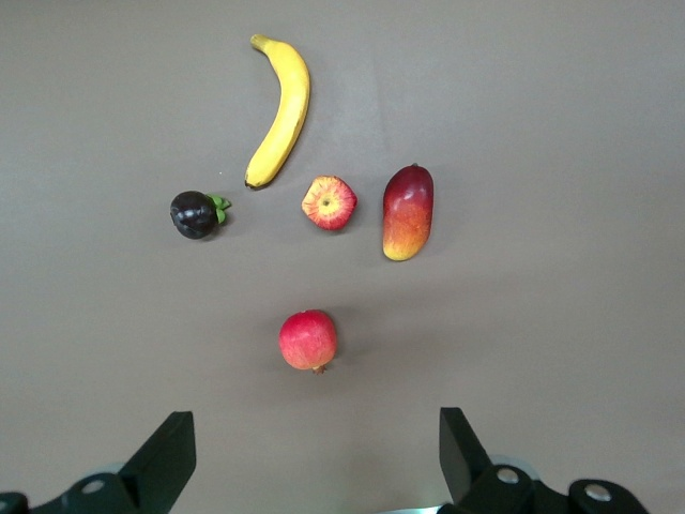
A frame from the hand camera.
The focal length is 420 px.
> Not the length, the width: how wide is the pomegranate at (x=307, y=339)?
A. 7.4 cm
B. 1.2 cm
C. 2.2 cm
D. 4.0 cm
A. 7.4 cm
